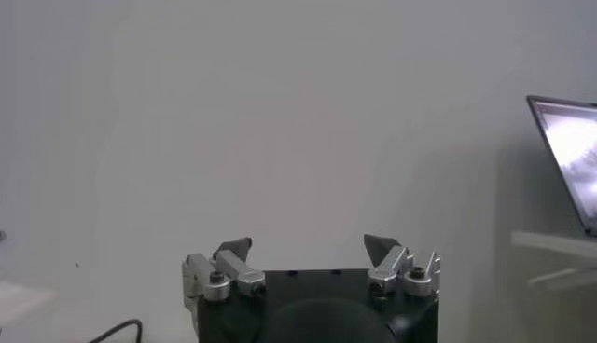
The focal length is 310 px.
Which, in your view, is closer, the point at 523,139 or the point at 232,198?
the point at 232,198

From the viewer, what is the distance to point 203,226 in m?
0.514

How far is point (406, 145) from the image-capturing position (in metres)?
0.559

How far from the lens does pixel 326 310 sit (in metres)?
0.134

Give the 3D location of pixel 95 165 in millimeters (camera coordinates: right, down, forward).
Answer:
(-345, -20, 512)

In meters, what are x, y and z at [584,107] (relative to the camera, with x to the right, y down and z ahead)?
(0.505, -0.123, 0.541)

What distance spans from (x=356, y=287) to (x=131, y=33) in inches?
23.16

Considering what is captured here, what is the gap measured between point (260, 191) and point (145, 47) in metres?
0.325

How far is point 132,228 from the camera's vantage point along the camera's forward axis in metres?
0.504

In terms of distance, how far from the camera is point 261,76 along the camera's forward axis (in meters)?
0.543

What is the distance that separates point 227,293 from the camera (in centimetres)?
14.8

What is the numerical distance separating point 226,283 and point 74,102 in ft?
1.780

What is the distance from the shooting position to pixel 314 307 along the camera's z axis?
0.449ft

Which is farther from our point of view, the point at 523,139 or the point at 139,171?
the point at 523,139

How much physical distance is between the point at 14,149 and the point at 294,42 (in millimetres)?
509

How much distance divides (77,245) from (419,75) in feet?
2.170

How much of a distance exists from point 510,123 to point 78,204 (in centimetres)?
79.1

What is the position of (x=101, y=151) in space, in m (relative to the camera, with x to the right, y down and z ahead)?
(-0.337, -0.043, 0.515)

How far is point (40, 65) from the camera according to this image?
0.519 meters

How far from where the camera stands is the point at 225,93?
0.536 meters

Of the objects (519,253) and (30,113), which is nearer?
(30,113)
